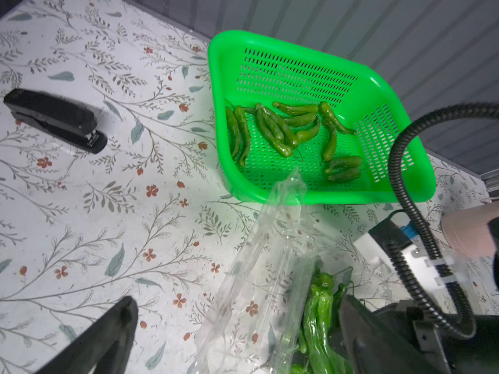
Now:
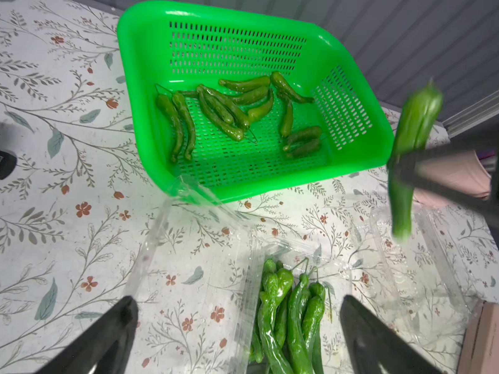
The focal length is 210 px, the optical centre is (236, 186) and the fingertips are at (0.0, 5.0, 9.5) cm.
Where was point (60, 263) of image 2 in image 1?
[129, 232]
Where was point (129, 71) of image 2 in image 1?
[215, 84]
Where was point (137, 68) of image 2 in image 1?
[220, 83]
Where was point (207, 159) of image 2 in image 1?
[256, 168]
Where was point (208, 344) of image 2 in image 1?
[241, 334]
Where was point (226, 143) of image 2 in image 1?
[274, 157]
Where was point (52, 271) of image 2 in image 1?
[122, 237]
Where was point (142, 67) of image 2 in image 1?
[222, 82]
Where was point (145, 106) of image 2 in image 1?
[225, 114]
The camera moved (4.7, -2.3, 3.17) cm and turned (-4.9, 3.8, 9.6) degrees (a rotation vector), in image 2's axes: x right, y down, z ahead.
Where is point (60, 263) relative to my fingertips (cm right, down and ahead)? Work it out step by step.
Match in image 1: (129, 232)
Lens distortion: small
Corrected for the turn = (129, 232) rotated by (4.9, -3.8, -9.6) degrees = (121, 233)
Disparity in x = 121 - 60 = 61 px
Pixels from centre = 121 - 236 = -115 px
Depth = (focal length × move right - pixels from centre × move ahead) / disparity = (210 × 4.7 - (-115) × 3.17) / 61 = (987 - (-364.55)) / 61 = 1351.55 / 61 = 22.2 cm
Right of the camera ≈ -18.7 cm
Down from the camera ≈ 7.5 cm
From the fingertips = (right, down, depth) - fingertips = (-18.7, 7.5, 22.2) - (0.0, 5.0, 9.5) = (-18.7, 2.5, 12.7) cm
Between the fingers? no
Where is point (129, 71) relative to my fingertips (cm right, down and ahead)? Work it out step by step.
Match in image 1: (215, 84)
Lens distortion: small
Corrected for the turn = (215, 84) rotated by (4.9, -3.8, -9.6) degrees = (180, 66)
Disparity in x = 180 - 129 = 51 px
Pixels from centre = 180 - 236 = -56 px
Depth = (focal length × move right - pixels from centre × move ahead) / disparity = (210 × 4.7 - (-56) × 3.17) / 51 = (987 - (-177.52)) / 51 = 1164.52 / 51 = 22.8 cm
Right of the camera ≈ -11.6 cm
Down from the camera ≈ -11.9 cm
From the fingertips = (right, down, depth) - fingertips = (-11.6, -11.9, 22.8) - (0.0, 5.0, 9.5) = (-11.6, -16.9, 13.3) cm
Between the fingers? no
